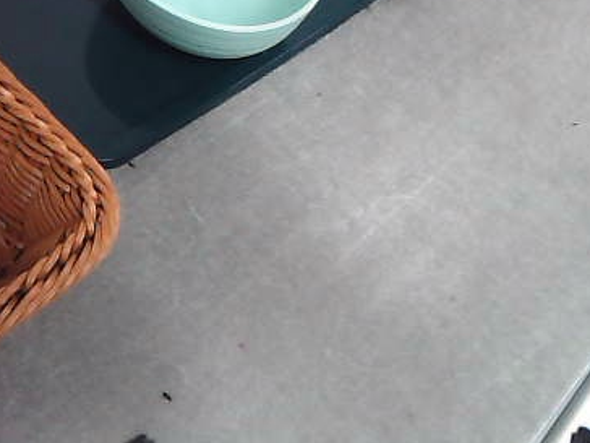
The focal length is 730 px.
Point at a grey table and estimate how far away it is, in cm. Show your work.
Pixel: (449, 240)
Edge pixels: (215, 111), (553, 412)
Size in the image = sqrt((553 - 215)^2 + (412 - 111)^2) = 453 px
Physical size ≈ 25.3 cm
Depth = focal length * physical size / size in the image = 730 * 25.3 / 453 = 40.8 cm
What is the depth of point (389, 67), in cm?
46.3
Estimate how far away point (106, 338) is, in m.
0.346
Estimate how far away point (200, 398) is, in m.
0.351
